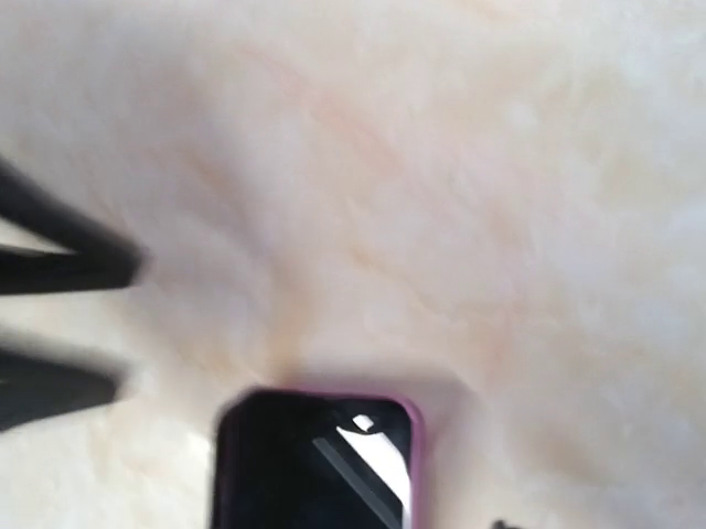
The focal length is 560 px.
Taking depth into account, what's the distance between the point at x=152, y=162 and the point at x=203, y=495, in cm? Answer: About 16.5 cm.
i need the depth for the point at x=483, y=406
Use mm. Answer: Looks like 187 mm.
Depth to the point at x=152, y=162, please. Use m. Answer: About 0.278 m from the camera.
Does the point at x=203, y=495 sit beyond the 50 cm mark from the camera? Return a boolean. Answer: False
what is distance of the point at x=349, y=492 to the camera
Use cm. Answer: The point at x=349, y=492 sits about 18.9 cm away.
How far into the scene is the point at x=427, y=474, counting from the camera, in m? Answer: Estimated at 0.185 m.
